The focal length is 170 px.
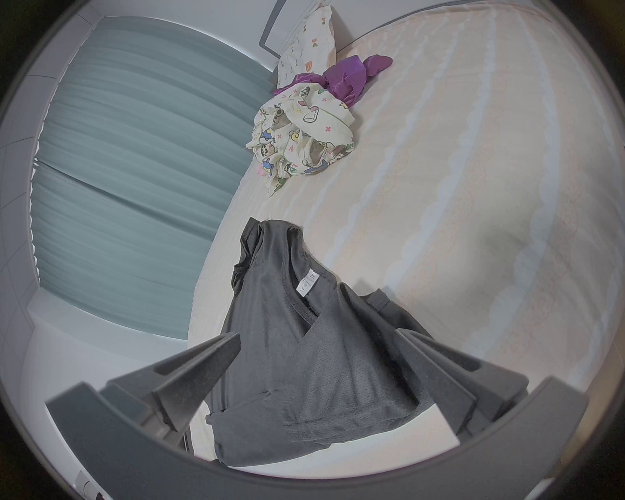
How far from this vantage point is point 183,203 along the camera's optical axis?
126.0 cm

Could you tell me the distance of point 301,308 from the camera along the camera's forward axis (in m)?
0.18

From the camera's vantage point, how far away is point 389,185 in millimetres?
156

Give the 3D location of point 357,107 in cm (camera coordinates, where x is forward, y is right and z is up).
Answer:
(25.5, 8.6, 26.9)

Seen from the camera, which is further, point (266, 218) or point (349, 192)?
point (266, 218)

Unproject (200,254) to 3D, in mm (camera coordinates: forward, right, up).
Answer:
(1541, -1144, -43)

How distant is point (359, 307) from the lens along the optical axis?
11.7 cm

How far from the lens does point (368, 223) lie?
0.535 feet

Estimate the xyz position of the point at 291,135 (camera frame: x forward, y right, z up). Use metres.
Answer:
(0.268, -0.036, 0.205)

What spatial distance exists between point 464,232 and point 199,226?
1786 millimetres

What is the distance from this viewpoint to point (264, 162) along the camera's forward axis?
1.109 feet

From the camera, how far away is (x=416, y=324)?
0.10m

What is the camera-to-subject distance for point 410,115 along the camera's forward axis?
0.514 feet

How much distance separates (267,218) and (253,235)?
54 mm

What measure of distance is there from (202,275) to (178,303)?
3.556ft

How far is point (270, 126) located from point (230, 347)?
38.8 cm

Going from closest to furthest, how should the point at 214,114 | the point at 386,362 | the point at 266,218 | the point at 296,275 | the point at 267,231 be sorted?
the point at 386,362 < the point at 296,275 < the point at 267,231 < the point at 266,218 < the point at 214,114

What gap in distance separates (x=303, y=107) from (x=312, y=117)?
51mm

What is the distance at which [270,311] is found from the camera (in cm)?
23.4

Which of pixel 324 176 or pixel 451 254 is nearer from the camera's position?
pixel 451 254

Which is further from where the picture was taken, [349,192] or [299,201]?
[299,201]

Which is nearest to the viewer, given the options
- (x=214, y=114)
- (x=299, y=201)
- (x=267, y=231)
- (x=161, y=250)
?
(x=299, y=201)

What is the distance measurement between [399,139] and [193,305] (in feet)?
5.07
